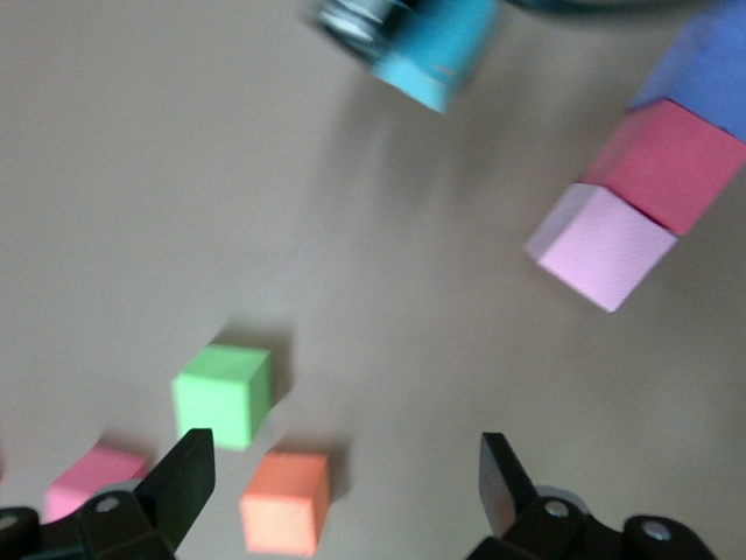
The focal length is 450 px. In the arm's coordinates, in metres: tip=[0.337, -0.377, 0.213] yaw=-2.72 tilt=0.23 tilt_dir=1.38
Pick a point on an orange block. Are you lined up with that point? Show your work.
Orange block: pixel (286, 498)
Spot straight below the gripper: (398, 288)
Gap right in the image ≈ -0.093 m
Gap up in the image ≈ -0.176 m
Image right, in the arm's axes = (cos(yaw), sin(yaw)) = (cos(-2.72), sin(-2.72)) = (-0.912, -0.409)
Image up, in the arm's axes = (-sin(yaw), cos(yaw)) = (0.409, -0.912)
Move = gap right × image right + gap up × image up = -0.093 × (-0.912, -0.409) + (-0.176) × (0.409, -0.912) = (0.013, 0.199) m
New position = tip + move = (0.337, -0.377) + (0.013, 0.199) = (0.350, -0.178) m
Distance to move = √(0.013² + 0.199²) = 0.199 m
Lined up (within 0.02 m)? 0.199 ≥ 0.02, so no
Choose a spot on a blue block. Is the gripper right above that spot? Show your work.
Blue block: pixel (701, 75)
Spot straight below the gripper: (398, 288)
Gap right in the image ≈ 0.181 m
Gap up in the image ≈ 0.148 m
Image right, in the arm's axes = (cos(yaw), sin(yaw)) = (cos(-2.72), sin(-2.72)) = (-0.912, -0.409)
Image up, in the arm's axes = (-sin(yaw), cos(yaw)) = (0.409, -0.912)
Move = gap right × image right + gap up × image up = 0.181 × (-0.912, -0.409) + 0.148 × (0.409, -0.912) = (-0.105, -0.209) m
New position = tip + move = (0.337, -0.377) + (-0.105, -0.209) = (0.232, -0.586) m
Distance to move = √((-0.105)² + (-0.209)²) = 0.234 m
Lined up (within 0.02 m)? 0.234 ≥ 0.02, so no
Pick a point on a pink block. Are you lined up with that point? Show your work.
Pink block: pixel (595, 242)
Spot straight below the gripper: (398, 288)
Gap right in the image ≈ 0.134 m
Gap up in the image ≈ 0.050 m
Image right, in the arm's axes = (cos(yaw), sin(yaw)) = (cos(-2.72), sin(-2.72)) = (-0.912, -0.409)
Image up, in the arm's axes = (-sin(yaw), cos(yaw)) = (0.409, -0.912)
Move = gap right × image right + gap up × image up = 0.134 × (-0.912, -0.409) + 0.050 × (0.409, -0.912) = (-0.102, -0.100) m
New position = tip + move = (0.337, -0.377) + (-0.102, -0.100) = (0.235, -0.477) m
Distance to move = √((-0.102)² + (-0.100)²) = 0.143 m
Lined up (within 0.02 m)? 0.143 ≥ 0.02, so no
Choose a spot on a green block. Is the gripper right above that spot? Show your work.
Green block: pixel (224, 387)
Spot straight below the gripper: (398, 288)
Gap right in the image ≈ -0.132 m
Gap up in the image ≈ -0.067 m
Image right, in the arm's axes = (cos(yaw), sin(yaw)) = (cos(-2.72), sin(-2.72)) = (-0.912, -0.409)
Image up, in the arm's axes = (-sin(yaw), cos(yaw)) = (0.409, -0.912)
Move = gap right × image right + gap up × image up = -0.132 × (-0.912, -0.409) + (-0.067) × (0.409, -0.912) = (0.093, 0.115) m
New position = tip + move = (0.337, -0.377) + (0.093, 0.115) = (0.430, -0.262) m
Distance to move = √(0.093² + 0.115²) = 0.148 m
Lined up (within 0.02 m)? 0.148 ≥ 0.02, so no
